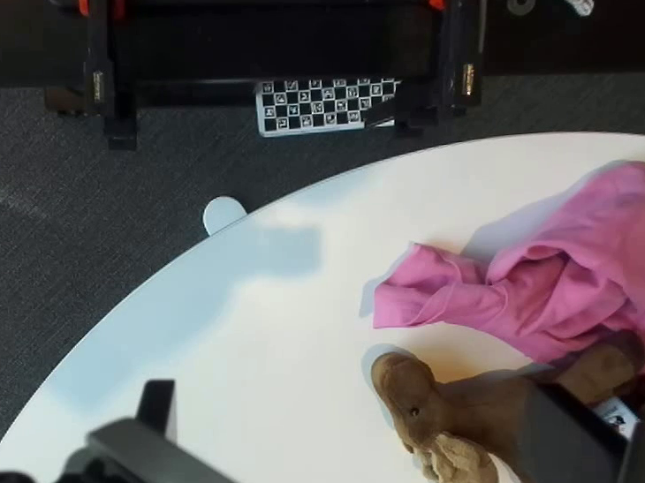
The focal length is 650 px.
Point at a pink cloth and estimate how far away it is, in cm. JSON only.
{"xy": [610, 272], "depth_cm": 41.1}
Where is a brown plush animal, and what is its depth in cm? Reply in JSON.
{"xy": [457, 418], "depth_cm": 45.4}
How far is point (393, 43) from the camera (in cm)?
46.6
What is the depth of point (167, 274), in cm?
48.1
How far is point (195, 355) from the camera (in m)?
0.485
